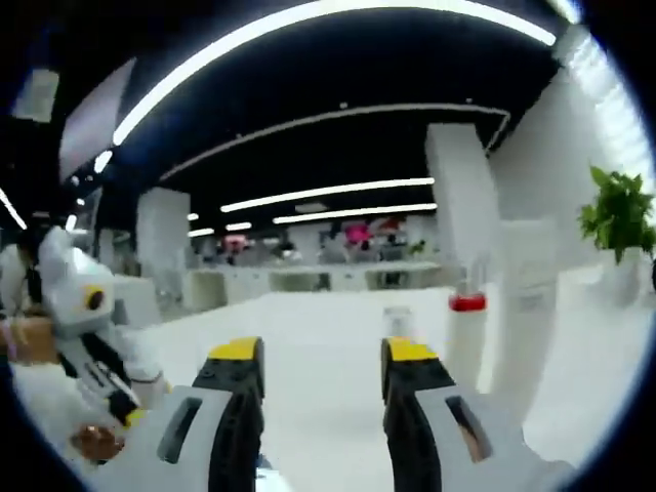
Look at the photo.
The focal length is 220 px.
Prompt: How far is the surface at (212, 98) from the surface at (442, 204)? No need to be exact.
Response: 3.4 metres

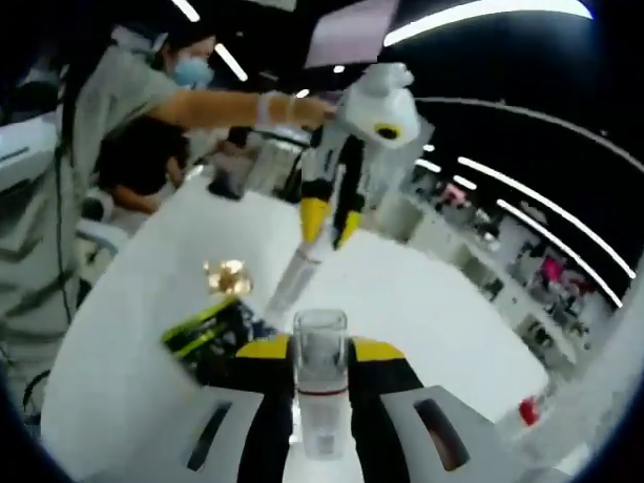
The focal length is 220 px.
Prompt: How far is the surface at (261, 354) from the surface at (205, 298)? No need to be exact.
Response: 0.2 metres

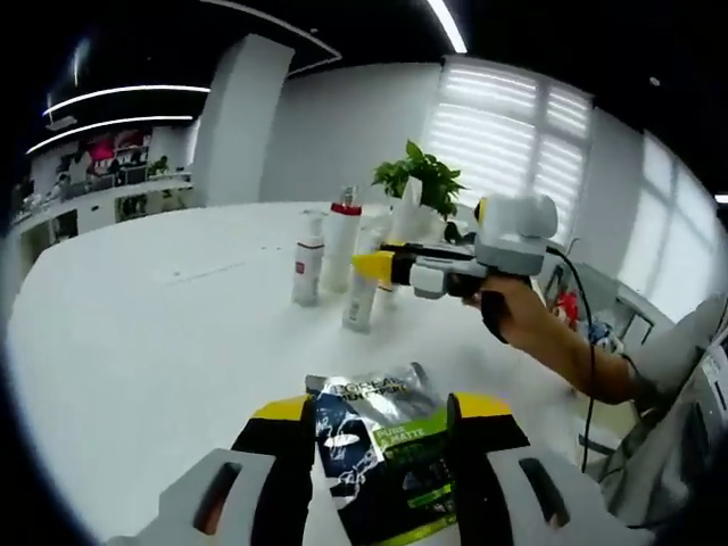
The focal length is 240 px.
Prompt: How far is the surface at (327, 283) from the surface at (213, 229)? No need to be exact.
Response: 0.4 metres

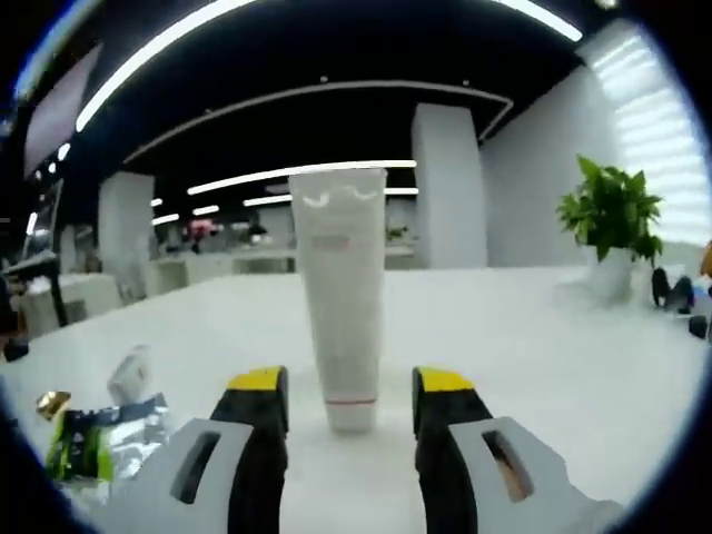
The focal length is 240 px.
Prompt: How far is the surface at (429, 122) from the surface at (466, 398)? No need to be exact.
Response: 3.3 metres

